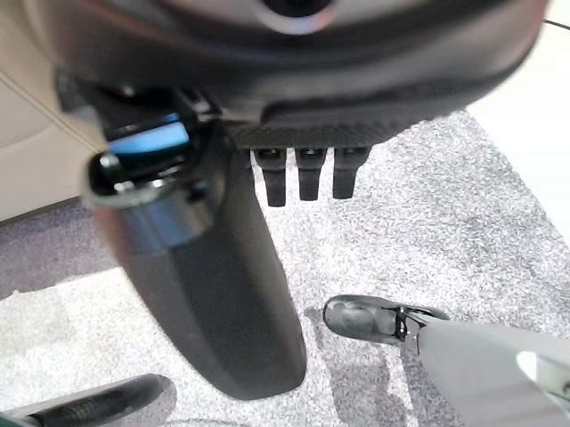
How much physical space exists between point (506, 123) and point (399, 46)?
0.632 m

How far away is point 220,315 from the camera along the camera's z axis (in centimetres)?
6.9

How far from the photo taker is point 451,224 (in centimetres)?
45.9

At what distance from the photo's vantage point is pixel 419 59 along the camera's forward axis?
0.046 m

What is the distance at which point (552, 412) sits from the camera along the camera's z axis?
0.127 meters

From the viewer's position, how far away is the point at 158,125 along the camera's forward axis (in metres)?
0.053

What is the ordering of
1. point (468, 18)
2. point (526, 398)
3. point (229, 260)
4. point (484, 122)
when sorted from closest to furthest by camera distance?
point (468, 18)
point (229, 260)
point (526, 398)
point (484, 122)

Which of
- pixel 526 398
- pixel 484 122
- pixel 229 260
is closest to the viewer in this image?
pixel 229 260

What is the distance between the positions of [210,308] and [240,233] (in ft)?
0.066

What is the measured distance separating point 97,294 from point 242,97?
21.41 inches

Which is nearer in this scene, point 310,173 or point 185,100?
point 185,100

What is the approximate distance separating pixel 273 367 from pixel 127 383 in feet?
1.232

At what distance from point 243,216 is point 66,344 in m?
0.561

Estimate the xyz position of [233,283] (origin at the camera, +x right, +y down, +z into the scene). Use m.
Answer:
(-0.012, 0.016, 0.068)

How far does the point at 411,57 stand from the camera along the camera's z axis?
0.046m

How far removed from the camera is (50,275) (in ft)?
1.595

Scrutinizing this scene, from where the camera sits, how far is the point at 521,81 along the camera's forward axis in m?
0.536

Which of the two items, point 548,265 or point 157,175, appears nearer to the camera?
point 157,175

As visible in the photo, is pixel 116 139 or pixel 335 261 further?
pixel 335 261

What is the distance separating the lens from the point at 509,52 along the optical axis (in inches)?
1.94

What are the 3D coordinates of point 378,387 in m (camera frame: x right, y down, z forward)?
(0.143, 0.250, 0.404)

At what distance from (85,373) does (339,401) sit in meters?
0.406

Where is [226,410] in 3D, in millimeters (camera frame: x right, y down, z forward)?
(-84, 286, 406)
